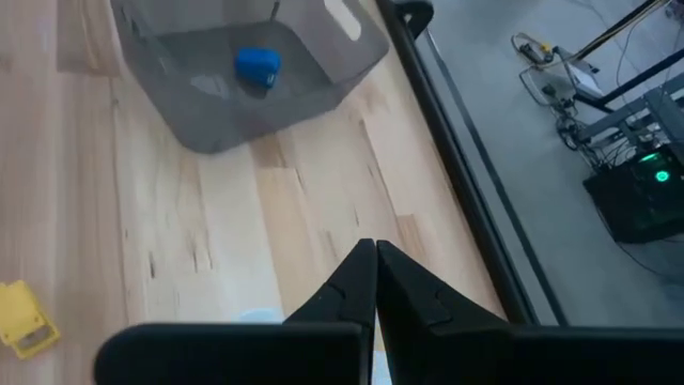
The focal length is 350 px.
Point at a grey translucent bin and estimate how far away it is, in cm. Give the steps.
Pixel: (184, 36)
Edge pixels: (136, 76), (363, 76)
Size in the image = 363 - 136 = 227 px
Physical size ≈ 18.5 cm
Distance from the camera = focal length * physical size / size in the image = 350 * 18.5 / 227 = 28.5 cm
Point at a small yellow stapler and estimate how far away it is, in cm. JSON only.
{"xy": [29, 333], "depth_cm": 16.9}
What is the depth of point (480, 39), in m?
2.726
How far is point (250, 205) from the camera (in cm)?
27.7
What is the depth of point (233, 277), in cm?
24.7
